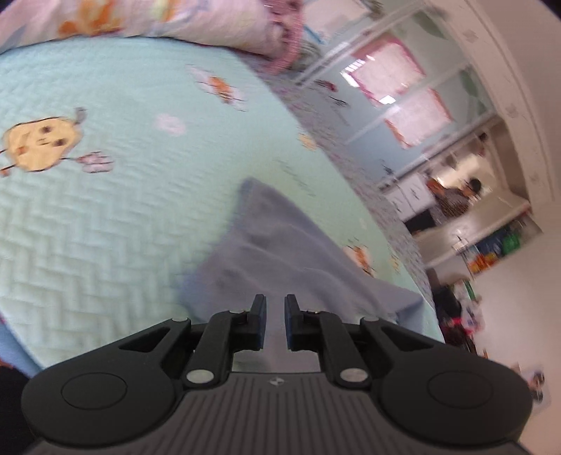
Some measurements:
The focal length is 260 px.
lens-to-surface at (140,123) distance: 30 centimetres.
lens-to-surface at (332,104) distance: 208 centimetres.
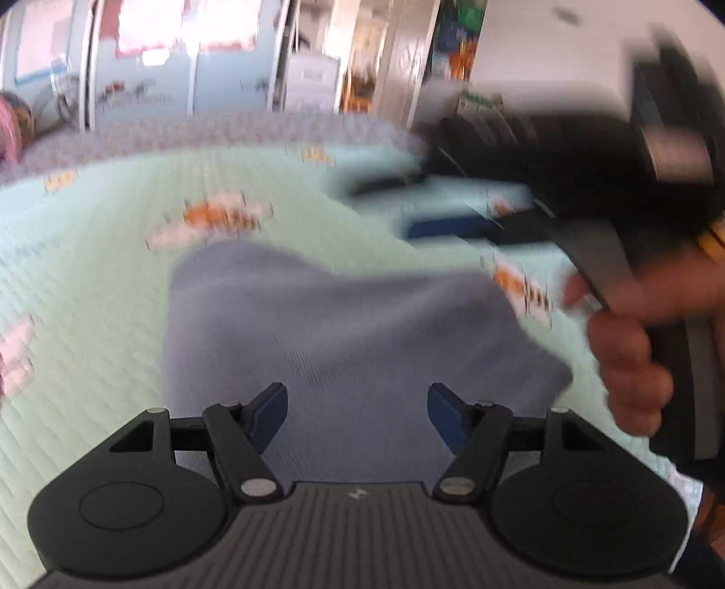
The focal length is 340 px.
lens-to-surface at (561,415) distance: 8 centimetres.
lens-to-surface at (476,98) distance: 178 centimetres.
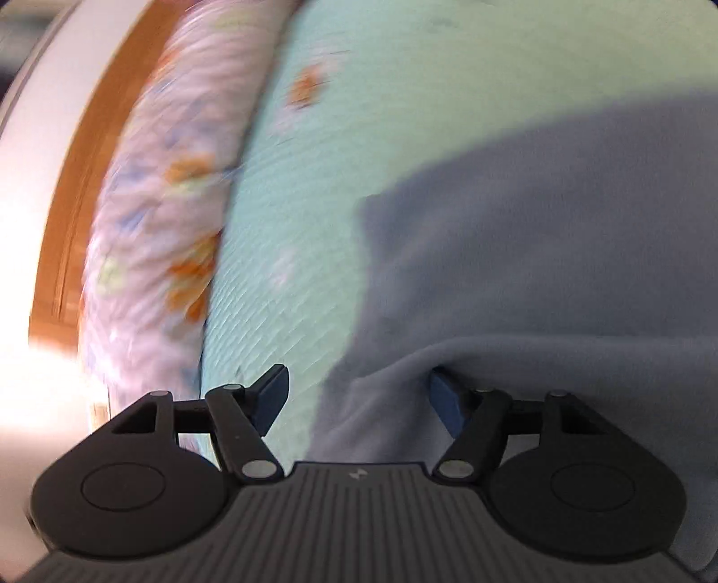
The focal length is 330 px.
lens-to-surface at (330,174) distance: 31 centimetres.
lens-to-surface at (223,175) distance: 53 centimetres.
